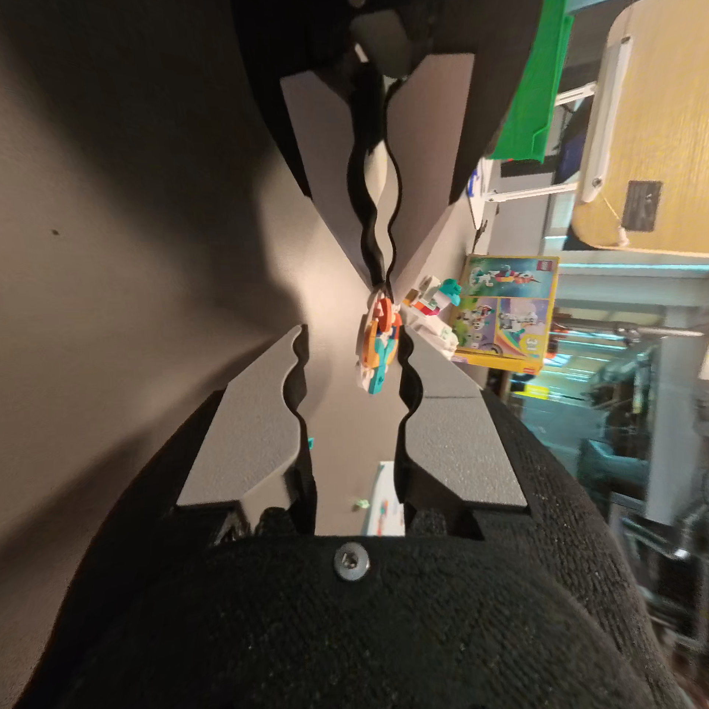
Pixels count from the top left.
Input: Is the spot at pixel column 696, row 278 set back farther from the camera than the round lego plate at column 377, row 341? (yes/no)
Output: Yes.
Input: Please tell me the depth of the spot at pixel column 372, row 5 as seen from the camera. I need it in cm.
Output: Approximately 8.0 cm.
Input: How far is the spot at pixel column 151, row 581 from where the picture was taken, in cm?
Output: Approximately 5.1 cm.
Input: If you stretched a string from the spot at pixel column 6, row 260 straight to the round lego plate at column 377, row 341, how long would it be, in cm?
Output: Approximately 12.7 cm.
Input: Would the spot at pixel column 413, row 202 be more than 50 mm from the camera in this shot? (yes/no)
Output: Yes.
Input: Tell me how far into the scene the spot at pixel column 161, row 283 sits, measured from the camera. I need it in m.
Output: Approximately 0.106 m.
